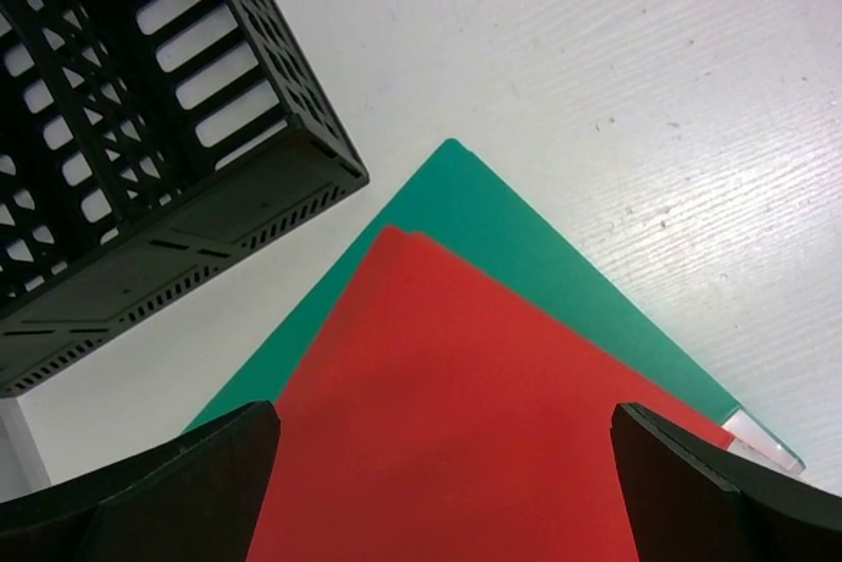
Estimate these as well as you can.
Gripper aimed at the green folder at 455,201, within 1 inch? no
How far must you still advance to be level with the red folder at 442,543, in inches? 0.9 inches
Please report the distance between the lens and the green folder at 455,201. Use inches. 11.6 inches
